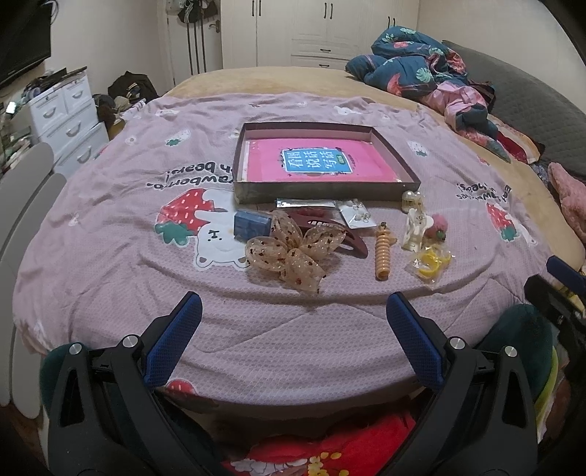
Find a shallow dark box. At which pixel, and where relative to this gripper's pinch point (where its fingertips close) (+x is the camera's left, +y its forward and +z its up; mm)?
(314, 192), offset (-32, 187, 93)

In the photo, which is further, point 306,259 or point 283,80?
point 283,80

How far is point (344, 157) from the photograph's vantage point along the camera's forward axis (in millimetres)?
422

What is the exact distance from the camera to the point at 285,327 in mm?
208

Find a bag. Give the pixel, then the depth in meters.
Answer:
(432,264), 0.251 meters

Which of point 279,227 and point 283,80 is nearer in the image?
point 279,227

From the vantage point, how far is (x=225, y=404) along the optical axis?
0.529 feet

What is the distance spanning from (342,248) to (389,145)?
11.47 inches

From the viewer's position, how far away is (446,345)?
2.44 inches

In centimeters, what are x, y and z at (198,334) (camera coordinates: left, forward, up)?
(9.3, 19.3, -9.9)

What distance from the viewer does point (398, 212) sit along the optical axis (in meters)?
0.33

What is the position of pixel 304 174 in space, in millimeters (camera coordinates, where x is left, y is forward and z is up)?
(-21, 378, 101)

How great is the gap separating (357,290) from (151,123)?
689 mm

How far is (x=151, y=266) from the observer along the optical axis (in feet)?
0.77

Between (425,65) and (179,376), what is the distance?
1.51m

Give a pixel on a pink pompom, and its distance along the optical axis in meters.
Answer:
[437, 227], 0.276 meters

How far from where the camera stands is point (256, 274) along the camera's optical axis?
24.5 cm

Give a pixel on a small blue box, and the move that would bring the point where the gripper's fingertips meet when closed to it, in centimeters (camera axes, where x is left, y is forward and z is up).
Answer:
[252,224], offset (4.7, 13.0, 4.5)

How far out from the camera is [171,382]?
16.0 cm

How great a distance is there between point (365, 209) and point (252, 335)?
0.754 ft

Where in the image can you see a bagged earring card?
[357,214]

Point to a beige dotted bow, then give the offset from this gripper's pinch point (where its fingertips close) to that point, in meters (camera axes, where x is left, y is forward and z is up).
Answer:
(289, 252), offset (0.004, 0.105, 0.015)

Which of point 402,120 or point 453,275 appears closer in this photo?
point 453,275
